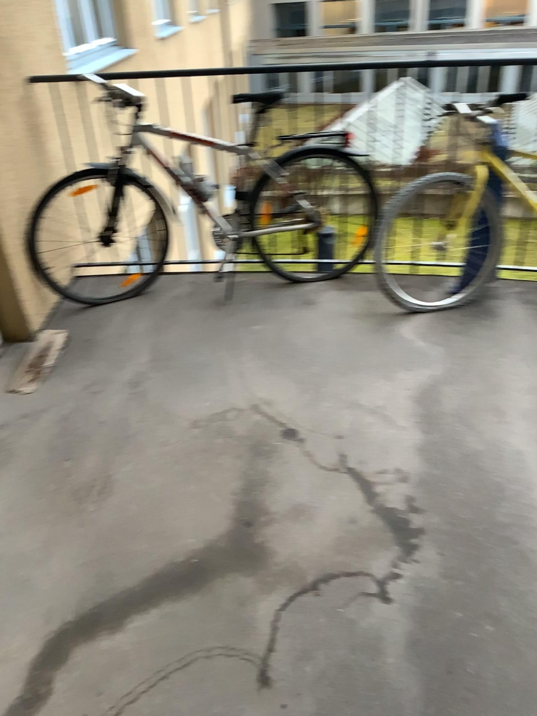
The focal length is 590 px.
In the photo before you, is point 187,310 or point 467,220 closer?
point 467,220

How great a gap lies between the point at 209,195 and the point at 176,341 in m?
0.75

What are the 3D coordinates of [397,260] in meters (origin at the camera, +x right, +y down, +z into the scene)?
(0.66, -0.46, 3.01)

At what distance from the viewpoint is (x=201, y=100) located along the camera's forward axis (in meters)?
2.96

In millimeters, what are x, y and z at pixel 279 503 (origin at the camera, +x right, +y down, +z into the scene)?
(38, 470, 1821)

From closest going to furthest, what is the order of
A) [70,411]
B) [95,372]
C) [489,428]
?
[489,428], [70,411], [95,372]

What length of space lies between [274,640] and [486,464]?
90cm

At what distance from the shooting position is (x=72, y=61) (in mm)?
3223

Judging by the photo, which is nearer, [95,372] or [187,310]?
[95,372]

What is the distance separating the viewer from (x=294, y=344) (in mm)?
2613

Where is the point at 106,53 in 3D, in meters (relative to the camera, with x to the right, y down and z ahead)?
(-0.90, -1.67, 3.33)

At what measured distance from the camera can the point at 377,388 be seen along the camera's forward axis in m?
2.29

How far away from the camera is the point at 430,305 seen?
9.25 ft

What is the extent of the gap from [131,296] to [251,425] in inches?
50.9

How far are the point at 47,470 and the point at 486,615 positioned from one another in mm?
1425

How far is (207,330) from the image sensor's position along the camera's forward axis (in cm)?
276

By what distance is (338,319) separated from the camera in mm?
2785

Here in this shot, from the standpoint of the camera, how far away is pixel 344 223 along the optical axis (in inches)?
119

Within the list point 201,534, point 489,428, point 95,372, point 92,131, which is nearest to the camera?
point 201,534

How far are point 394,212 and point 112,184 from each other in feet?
4.38

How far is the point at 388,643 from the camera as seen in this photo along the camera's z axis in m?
1.42

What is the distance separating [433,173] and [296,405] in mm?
1242
